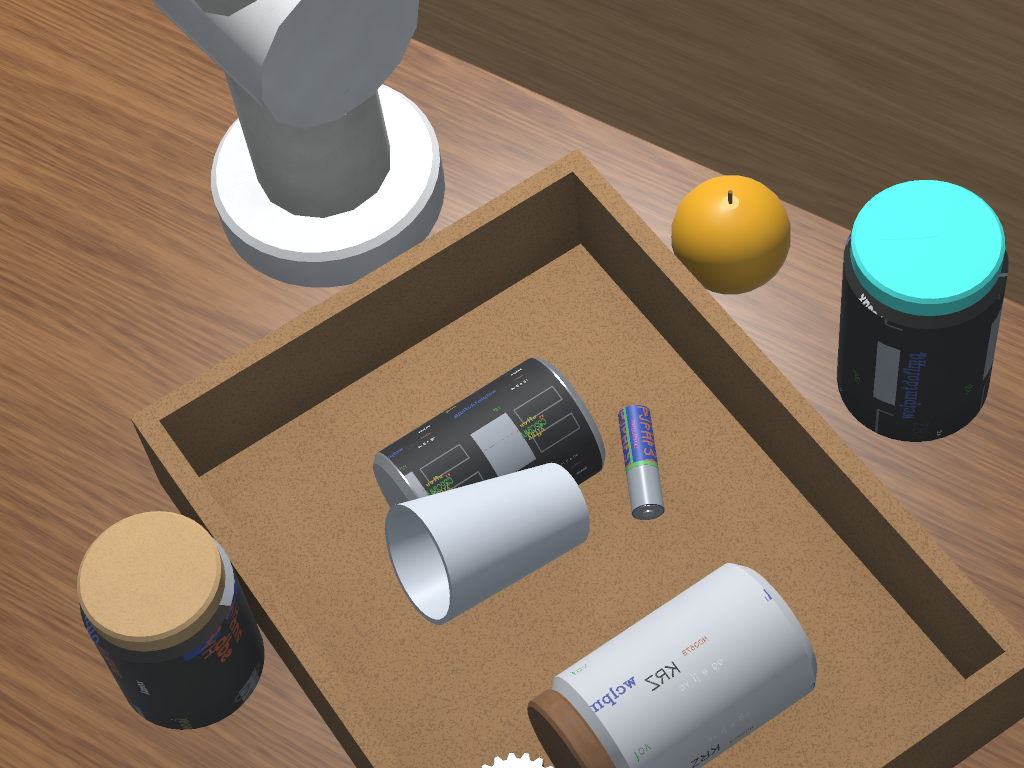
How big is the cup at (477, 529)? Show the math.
True span ≈ 10.5 cm
Edge pixels: (397, 577), (570, 476)
Span in pixels = √((570 - 397)² + (577 - 476)²) = 200 px
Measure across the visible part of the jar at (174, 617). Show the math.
True span ≈ 7.8 cm
Edge pixels: (103, 657), (238, 582)
Span in pixels = √((238 - 103)² + (657 - 582)²) = 154 px
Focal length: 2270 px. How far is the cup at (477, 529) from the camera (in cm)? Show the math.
Distance = focal length · true span / span in pixels = 2270 · 10.5 / 200 = 119.2 cm
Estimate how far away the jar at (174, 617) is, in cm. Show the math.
Distance = focal length · true span / span in pixels = 2270 · 7.8 / 154 = 115.0 cm
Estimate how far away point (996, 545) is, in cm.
124.0
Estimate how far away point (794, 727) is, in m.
1.192
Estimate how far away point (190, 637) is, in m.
1.145
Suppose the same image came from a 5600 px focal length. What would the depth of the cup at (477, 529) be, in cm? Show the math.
Distance = focal length · true span / span in pixels = 5600 · 10.5 / 200 = 294.0 cm
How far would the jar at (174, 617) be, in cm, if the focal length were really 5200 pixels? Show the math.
Distance = focal length · true span / span in pixels = 5200 · 7.8 / 154 = 263.4 cm
